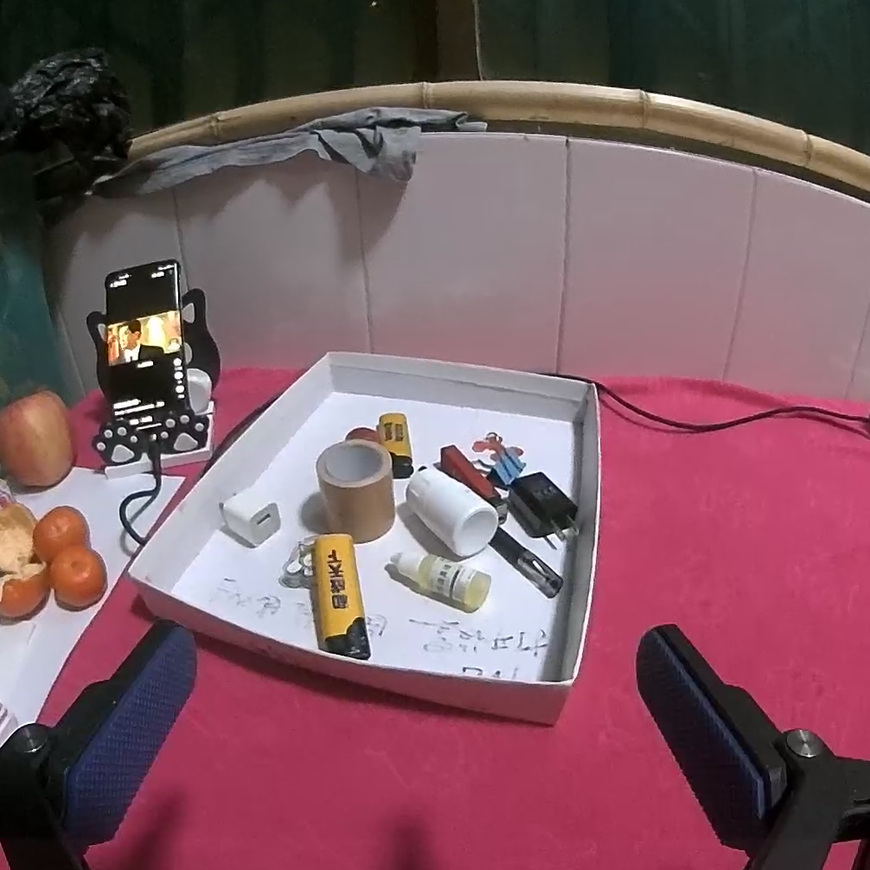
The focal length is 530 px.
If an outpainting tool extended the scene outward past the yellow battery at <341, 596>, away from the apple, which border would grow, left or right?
right
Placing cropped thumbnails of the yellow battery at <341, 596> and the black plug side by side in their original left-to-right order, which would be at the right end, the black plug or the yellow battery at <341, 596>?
the black plug
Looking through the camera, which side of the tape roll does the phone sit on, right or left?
left
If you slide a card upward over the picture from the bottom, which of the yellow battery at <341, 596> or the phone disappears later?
the phone
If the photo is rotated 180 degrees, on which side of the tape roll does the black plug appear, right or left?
left
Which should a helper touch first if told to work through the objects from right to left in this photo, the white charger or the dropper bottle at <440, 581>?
the dropper bottle
